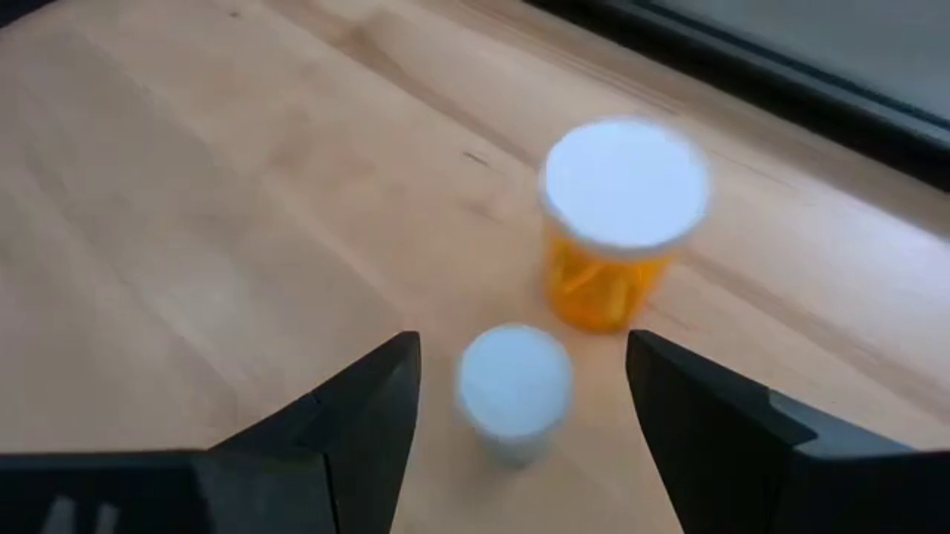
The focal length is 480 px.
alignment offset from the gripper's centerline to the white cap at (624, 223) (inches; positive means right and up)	(1.0, 0.9)
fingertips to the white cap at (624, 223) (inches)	1.6
